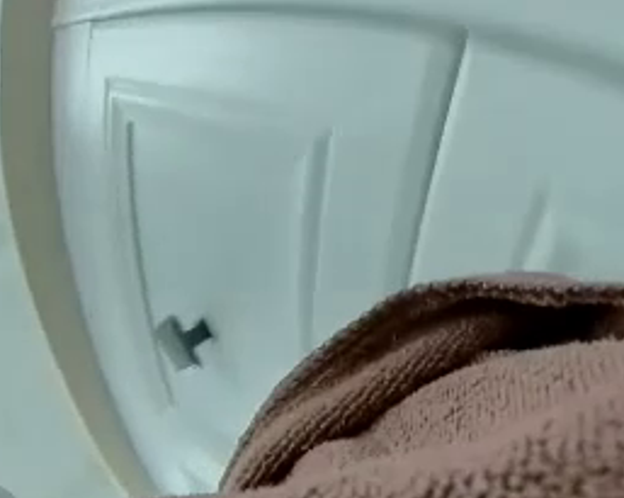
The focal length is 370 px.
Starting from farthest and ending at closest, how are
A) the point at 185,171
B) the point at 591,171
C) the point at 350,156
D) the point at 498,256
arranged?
the point at 185,171, the point at 350,156, the point at 498,256, the point at 591,171

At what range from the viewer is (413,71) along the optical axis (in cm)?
8.7

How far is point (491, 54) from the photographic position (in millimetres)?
71

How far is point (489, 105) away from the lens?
0.245ft

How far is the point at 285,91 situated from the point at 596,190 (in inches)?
3.82

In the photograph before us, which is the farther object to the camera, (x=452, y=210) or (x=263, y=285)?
(x=263, y=285)

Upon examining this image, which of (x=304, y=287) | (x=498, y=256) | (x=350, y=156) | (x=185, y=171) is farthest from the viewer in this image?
(x=185, y=171)

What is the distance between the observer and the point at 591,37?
0.054 metres

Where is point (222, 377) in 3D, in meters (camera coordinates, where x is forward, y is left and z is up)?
(0.219, 0.054, -0.071)

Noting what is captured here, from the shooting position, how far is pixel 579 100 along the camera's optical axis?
6.0cm

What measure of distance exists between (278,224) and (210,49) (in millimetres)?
71

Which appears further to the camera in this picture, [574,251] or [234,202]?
[234,202]

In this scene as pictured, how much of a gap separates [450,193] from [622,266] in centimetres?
4.6

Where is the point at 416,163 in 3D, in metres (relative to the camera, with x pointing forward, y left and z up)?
(0.093, -0.025, 0.022)

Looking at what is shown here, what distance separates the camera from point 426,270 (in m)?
0.099

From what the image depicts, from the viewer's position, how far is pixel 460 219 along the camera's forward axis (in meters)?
0.087

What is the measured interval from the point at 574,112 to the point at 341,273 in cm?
8.4

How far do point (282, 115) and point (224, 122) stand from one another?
33 mm

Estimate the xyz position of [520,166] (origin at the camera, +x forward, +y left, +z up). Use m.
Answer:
(0.073, -0.045, 0.020)

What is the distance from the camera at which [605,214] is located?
0.199 feet

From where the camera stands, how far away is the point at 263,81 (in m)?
0.126

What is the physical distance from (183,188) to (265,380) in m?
0.095
